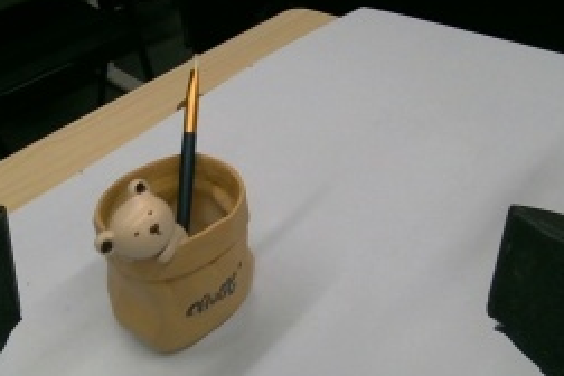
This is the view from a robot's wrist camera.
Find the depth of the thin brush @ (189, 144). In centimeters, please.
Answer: Maybe 25.6 centimeters.
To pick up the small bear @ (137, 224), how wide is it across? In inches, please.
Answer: About 1.3 inches, judging by the image.
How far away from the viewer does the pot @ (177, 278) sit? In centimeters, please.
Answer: Close to 23.0 centimeters.
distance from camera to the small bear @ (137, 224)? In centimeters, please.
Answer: 20.0 centimeters or so.
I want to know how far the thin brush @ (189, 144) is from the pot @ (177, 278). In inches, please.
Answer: ~2.9 inches
